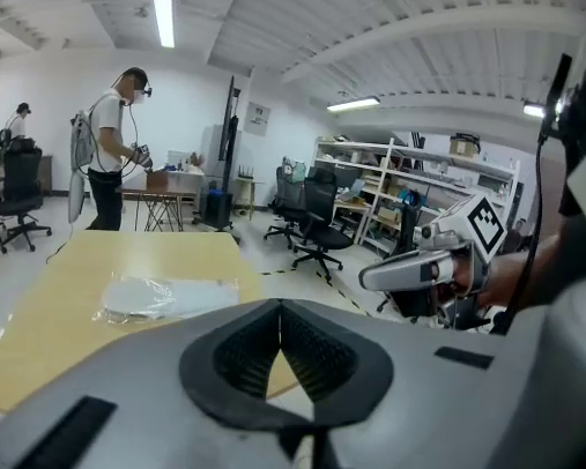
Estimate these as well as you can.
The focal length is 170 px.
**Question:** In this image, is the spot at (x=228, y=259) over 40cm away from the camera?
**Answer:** Yes

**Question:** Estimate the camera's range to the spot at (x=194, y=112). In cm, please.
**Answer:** About 235.8cm

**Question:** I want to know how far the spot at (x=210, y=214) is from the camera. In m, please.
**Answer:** About 2.444m

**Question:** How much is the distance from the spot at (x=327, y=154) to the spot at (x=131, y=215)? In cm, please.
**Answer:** About 438.7cm

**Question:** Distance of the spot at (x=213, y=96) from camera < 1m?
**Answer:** No

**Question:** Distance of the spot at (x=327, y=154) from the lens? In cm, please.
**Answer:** About 418.9cm

